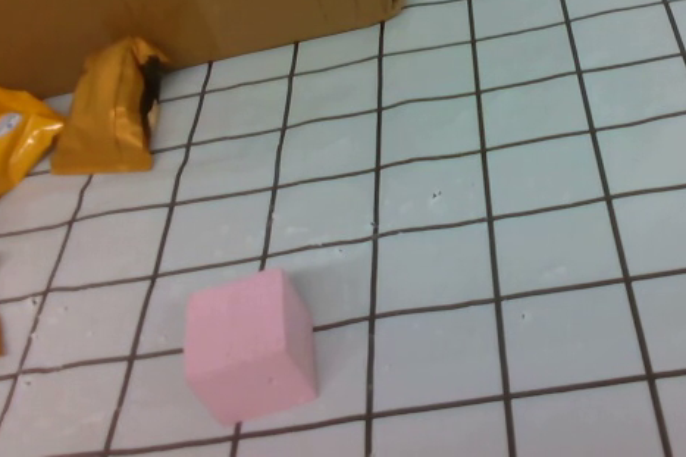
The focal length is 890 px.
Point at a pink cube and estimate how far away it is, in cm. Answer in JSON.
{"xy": [248, 344], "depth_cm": 32.1}
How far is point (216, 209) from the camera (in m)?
0.426
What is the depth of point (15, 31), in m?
0.463
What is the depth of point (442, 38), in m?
0.492
